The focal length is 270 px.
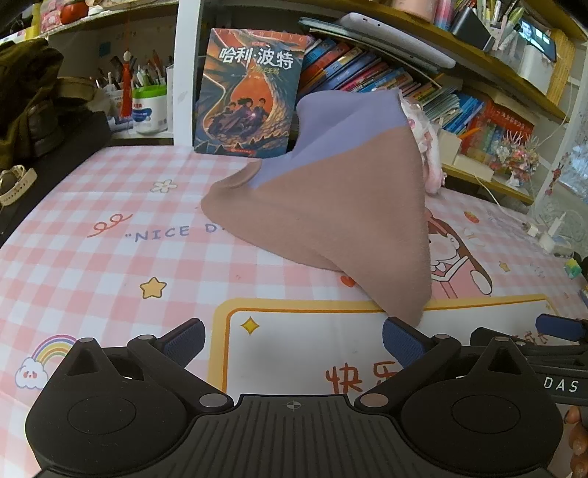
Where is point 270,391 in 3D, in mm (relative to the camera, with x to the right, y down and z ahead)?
(-17, 97, 177)

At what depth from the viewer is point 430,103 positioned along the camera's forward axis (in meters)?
0.488

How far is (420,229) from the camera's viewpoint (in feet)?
0.720

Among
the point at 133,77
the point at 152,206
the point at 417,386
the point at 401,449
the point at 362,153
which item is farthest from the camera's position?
the point at 133,77

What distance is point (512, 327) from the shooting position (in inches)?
9.96

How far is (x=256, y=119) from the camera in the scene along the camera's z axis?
0.405m

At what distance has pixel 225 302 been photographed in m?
0.228

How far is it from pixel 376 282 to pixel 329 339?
0.061 meters

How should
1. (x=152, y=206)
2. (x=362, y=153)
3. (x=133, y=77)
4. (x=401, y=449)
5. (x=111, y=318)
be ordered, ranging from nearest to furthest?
(x=401, y=449) < (x=111, y=318) < (x=362, y=153) < (x=152, y=206) < (x=133, y=77)

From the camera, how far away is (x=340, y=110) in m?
0.311

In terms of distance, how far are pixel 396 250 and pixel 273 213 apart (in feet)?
0.460

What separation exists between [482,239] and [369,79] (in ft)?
1.216

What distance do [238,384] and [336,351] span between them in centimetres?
8.2

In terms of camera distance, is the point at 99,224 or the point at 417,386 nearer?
the point at 417,386

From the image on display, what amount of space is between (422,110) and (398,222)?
0.293m

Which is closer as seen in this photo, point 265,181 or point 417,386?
point 417,386

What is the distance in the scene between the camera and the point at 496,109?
18.73 inches

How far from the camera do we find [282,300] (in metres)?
0.240

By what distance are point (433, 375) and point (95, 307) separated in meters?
0.250

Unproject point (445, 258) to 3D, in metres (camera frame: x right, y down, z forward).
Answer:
(0.202, 0.006, 0.331)

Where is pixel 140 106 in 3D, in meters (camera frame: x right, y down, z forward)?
(-0.316, -0.303, 0.440)

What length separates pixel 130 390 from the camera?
0.056 m

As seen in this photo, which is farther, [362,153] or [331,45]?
[331,45]
